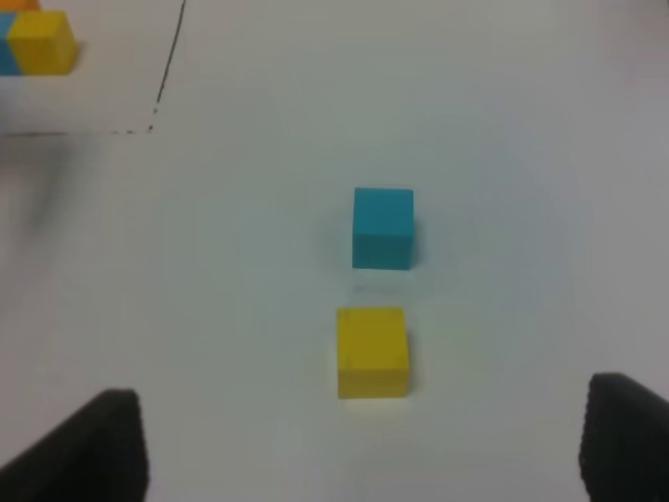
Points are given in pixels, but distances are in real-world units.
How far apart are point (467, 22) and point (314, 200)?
0.28m

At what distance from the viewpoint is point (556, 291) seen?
1.364ft

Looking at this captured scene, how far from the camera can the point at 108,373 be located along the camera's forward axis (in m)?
0.39

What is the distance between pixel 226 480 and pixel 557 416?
18.9cm

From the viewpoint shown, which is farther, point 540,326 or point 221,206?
point 221,206

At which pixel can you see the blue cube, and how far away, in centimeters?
[382,228], 40.8 centimeters

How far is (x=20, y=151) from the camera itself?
528 mm

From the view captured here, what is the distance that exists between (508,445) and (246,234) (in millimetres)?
228

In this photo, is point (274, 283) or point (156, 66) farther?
point (156, 66)

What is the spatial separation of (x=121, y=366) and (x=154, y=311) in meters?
0.04

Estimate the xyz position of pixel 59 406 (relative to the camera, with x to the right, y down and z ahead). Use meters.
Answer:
(-0.163, 0.090, 0.379)

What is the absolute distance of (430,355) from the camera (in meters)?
0.39

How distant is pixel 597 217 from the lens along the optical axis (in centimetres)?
45.4

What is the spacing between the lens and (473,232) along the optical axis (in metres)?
0.45

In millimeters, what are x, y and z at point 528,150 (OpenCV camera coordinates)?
(156, -83, 502)

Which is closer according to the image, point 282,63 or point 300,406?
point 300,406

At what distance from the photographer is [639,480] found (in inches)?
3.94

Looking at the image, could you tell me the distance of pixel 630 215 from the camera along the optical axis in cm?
45.3

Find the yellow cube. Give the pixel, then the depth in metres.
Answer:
[373, 351], 0.358 metres
